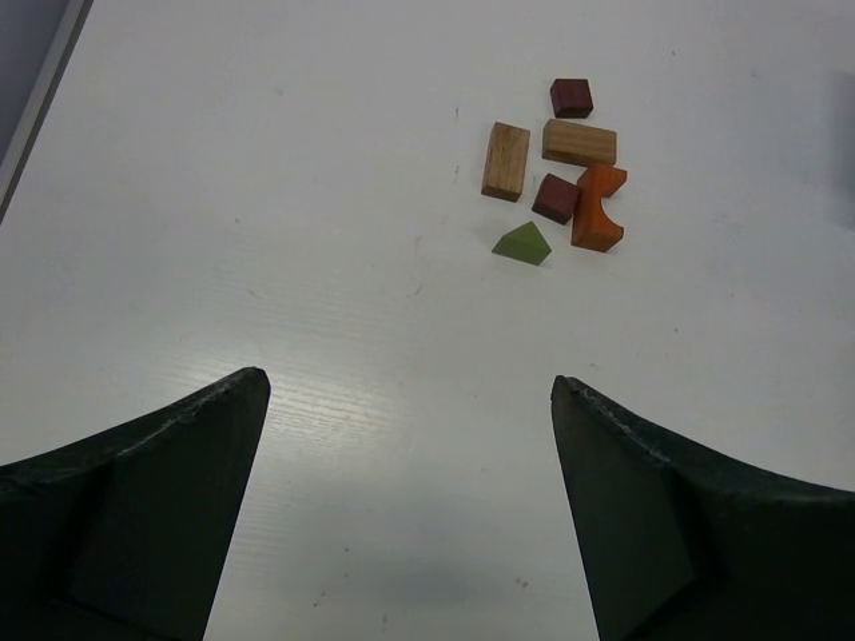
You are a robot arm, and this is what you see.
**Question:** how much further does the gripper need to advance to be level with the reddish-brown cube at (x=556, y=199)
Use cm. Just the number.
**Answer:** 25.2

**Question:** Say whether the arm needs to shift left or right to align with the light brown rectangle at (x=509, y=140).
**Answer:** right

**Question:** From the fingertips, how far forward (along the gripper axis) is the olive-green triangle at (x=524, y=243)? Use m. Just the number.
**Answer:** 0.204

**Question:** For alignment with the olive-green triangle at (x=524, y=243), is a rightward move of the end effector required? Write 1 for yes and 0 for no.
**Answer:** 1

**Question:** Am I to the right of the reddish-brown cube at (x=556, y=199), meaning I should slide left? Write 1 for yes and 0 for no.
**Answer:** 0

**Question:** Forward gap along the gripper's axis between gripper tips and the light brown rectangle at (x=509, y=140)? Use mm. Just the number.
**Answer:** 293

